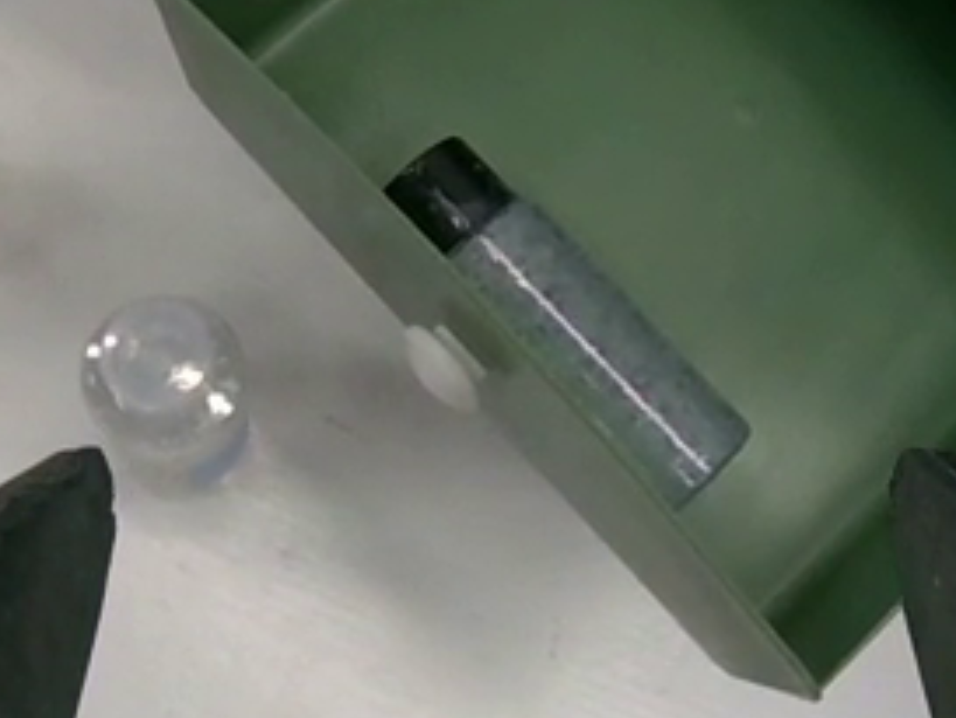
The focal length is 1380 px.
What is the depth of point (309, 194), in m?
0.302
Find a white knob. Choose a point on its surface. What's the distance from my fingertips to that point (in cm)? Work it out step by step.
Where the fingertips would meet: pixel (495, 485), depth ≈ 14.9 cm
White knob: pixel (439, 359), depth ≈ 28.0 cm
Ahead = object depth - fingertip depth = 28.0 - 14.9 = 13.1 cm
Right of the fingertips ≈ -1.3 cm
Down from the fingertips ≈ -0.5 cm
Distance = √(ahead² + right² + down²) = √(13.1² + (-1.3)² + (-0.5)²) = 13.2 cm
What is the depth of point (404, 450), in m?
0.447
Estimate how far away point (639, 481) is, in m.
0.255
